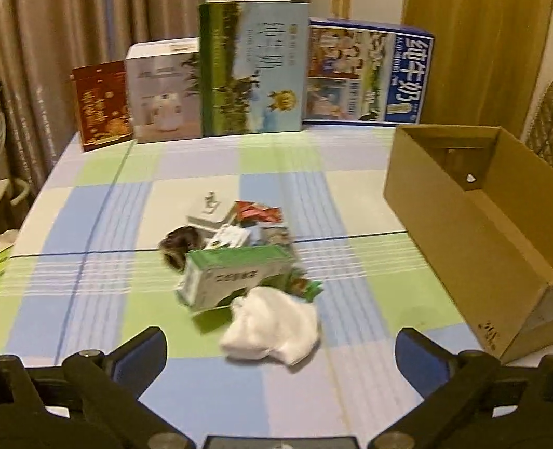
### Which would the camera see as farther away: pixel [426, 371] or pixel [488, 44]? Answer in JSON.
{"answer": "pixel [488, 44]"}

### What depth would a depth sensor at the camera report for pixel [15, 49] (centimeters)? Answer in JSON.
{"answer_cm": 123.0}

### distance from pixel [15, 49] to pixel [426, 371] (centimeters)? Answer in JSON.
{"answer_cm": 178.4}

